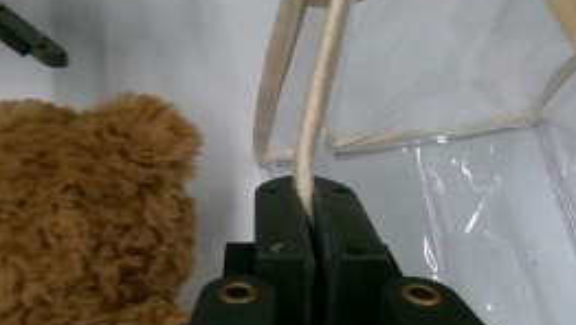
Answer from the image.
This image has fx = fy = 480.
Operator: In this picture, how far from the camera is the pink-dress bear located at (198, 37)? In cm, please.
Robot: This photo doesn't show any pink-dress bear.
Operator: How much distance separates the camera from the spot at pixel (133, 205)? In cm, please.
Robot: Approximately 19.5 cm.
